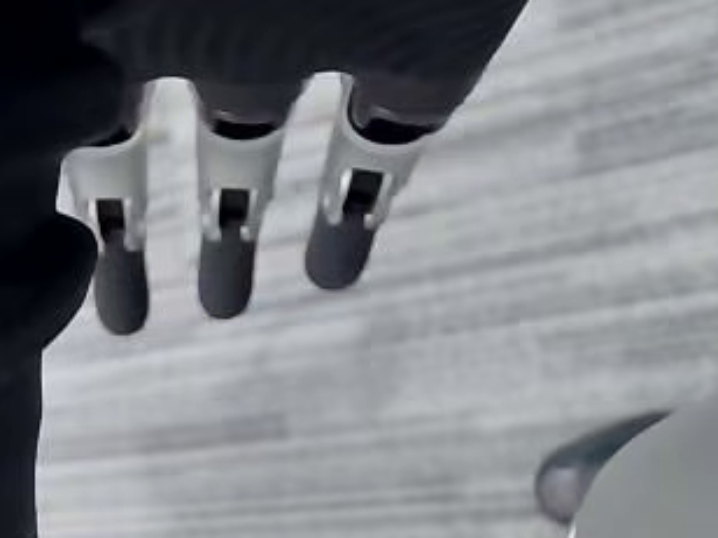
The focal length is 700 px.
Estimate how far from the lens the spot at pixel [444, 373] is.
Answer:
583 mm
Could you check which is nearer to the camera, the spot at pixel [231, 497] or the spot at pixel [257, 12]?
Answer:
the spot at pixel [257, 12]
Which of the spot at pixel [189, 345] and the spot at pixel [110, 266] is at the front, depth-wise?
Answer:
the spot at pixel [110, 266]
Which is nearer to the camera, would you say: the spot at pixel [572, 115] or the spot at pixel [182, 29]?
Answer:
the spot at pixel [182, 29]
